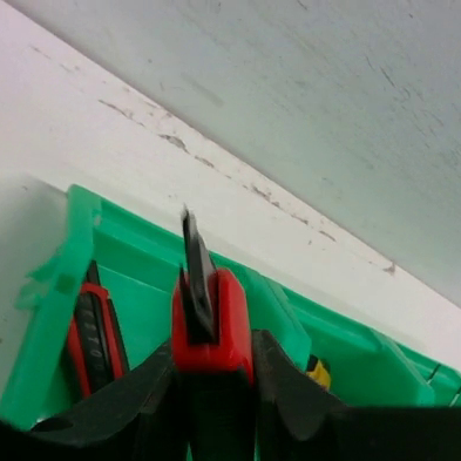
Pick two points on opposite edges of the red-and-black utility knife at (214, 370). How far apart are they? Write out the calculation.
Physical span ≈ 1.7 cm
Edges: (177, 373), (252, 368)
Apparent span = √((252 - 177)² + (373 - 368)²) = 75 px
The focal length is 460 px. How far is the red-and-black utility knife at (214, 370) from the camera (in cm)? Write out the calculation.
Depth = focal length × physical span / apparent span = 460 × 1.7 / 75 = 10.4 cm
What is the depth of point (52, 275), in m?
0.167
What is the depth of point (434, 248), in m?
0.371
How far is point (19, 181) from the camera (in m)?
0.230
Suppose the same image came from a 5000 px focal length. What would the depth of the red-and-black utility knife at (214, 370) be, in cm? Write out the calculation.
Depth = focal length × physical span / apparent span = 5000 × 1.7 / 75 = 113.3 cm
